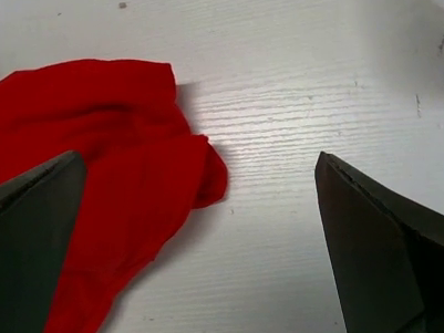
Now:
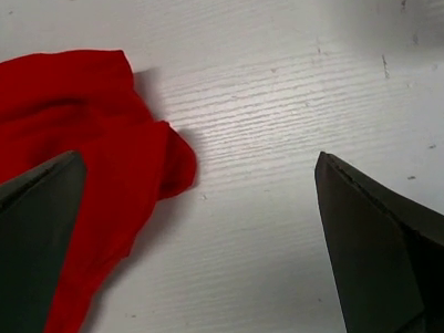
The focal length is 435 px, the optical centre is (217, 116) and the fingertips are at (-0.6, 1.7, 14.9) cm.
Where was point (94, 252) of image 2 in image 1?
[127, 254]
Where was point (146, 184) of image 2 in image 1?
[181, 192]
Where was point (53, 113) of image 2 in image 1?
[101, 117]
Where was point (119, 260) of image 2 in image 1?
[146, 264]
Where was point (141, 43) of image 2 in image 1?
[184, 58]
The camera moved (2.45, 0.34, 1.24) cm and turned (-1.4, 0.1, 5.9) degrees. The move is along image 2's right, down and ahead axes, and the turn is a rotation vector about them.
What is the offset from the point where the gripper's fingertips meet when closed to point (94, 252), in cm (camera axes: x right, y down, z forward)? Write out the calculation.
Same point in image 1: (127, 254)
Lens distortion: small
Corrected for the turn = (127, 254) rotated by (1.4, -0.1, -5.9) degrees = (141, 251)
Shift in x = 141 - 94 = 47 px
Pixels from centre = 141 - 217 = -76 px
Depth = (focal length × move right - pixels from centre × move ahead) / shift = (435 × 2.45 - (-76) × 1.24) / 47 = (1065.75 - (-94.24)) / 47 = 1159.99 / 47 = 24.7 cm
Right of the camera = (x - centre x) × depth / focal length = (94 - 217) × 24.7 / 435 = -7.0 cm
Down from the camera = (y - centre y) × depth / focal length = (252 - 116) × 24.7 / 435 = 7.7 cm
From the fingertips = (right, down, depth) - fingertips = (-7.0, 7.7, 24.7) - (-0.6, 1.7, 14.9) = (-6.4, 6.0, 9.8) cm
If I closed now, would that point be between the fingertips? no
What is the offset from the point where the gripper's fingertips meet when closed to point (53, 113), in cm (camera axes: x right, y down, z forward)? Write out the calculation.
Same point in image 1: (101, 117)
Lens distortion: small
Corrected for the turn = (101, 117) rotated by (1.4, -0.1, -5.9) degrees = (100, 118)
Shift in x = 100 - 53 = 47 px
Pixels from centre = 100 - 217 = -117 px
Depth = (focal length × move right - pixels from centre × move ahead) / shift = (435 × 2.45 - (-117) × 1.24) / 47 = (1065.75 - (-145.08)) / 47 = 1210.83 / 47 = 25.8 cm
Right of the camera = (x - centre x) × depth / focal length = (53 - 217) × 25.8 / 435 = -9.7 cm
Down from the camera = (y - centre y) × depth / focal length = (113 - 116) × 25.8 / 435 = -0.2 cm
From the fingertips = (right, down, depth) - fingertips = (-9.7, -0.2, 25.8) - (-0.6, 1.7, 14.9) = (-9.1, -1.9, 10.9) cm
If I closed now, would that point be between the fingertips? no
